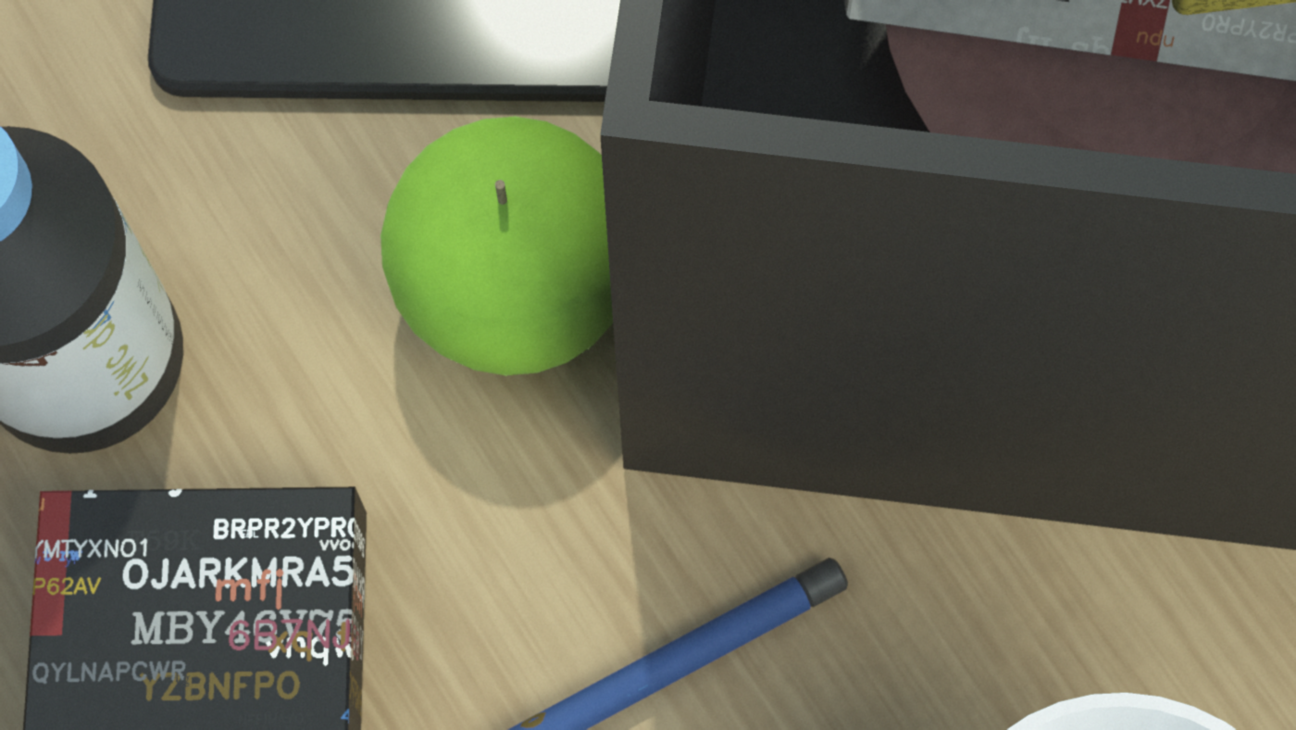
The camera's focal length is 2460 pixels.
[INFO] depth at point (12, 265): 578 mm
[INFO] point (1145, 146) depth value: 691 mm
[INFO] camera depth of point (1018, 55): 701 mm
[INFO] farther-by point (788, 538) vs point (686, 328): 108 mm
